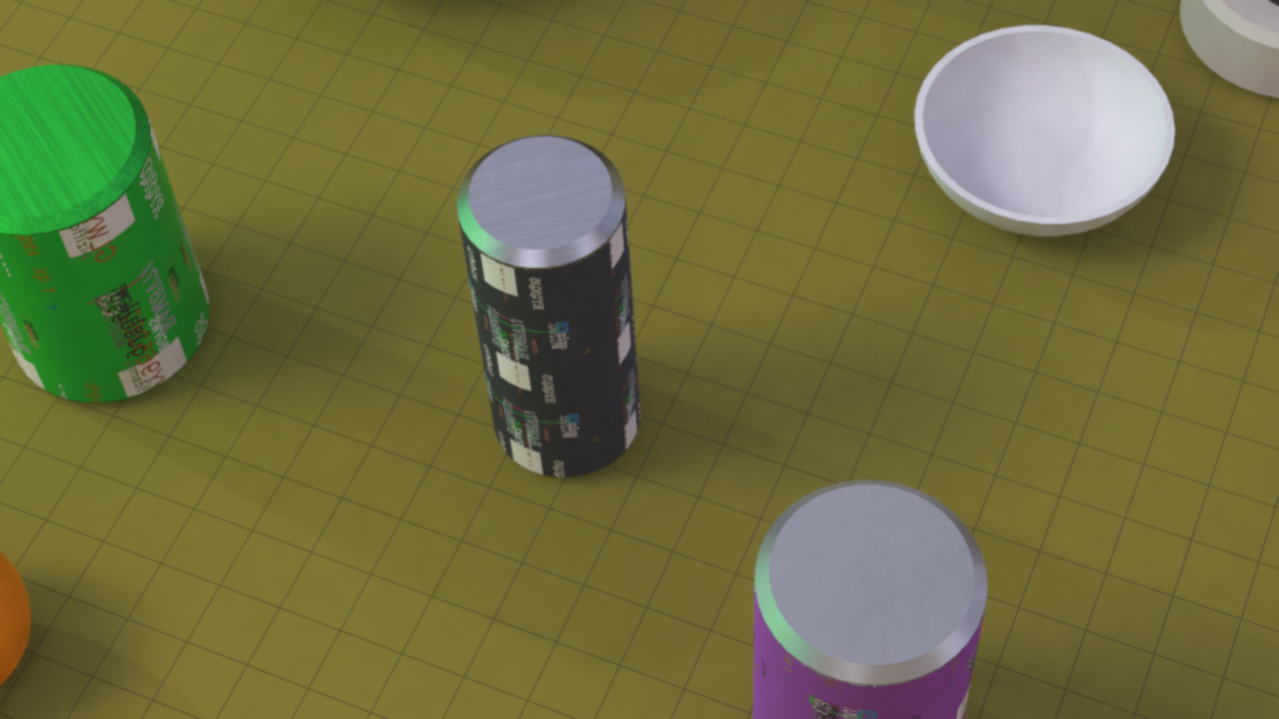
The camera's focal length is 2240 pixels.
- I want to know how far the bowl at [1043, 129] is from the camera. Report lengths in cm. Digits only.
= 87.4
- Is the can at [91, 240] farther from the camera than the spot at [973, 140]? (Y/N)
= N
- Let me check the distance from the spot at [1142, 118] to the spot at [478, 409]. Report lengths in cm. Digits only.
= 27.7
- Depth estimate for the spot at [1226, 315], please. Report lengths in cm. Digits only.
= 82.6
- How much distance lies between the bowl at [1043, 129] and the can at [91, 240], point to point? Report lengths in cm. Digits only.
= 36.7
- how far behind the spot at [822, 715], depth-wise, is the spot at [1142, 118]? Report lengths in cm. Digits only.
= 21.3
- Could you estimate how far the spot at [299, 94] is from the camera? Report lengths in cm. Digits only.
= 90.3
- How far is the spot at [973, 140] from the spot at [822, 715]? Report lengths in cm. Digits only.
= 30.5
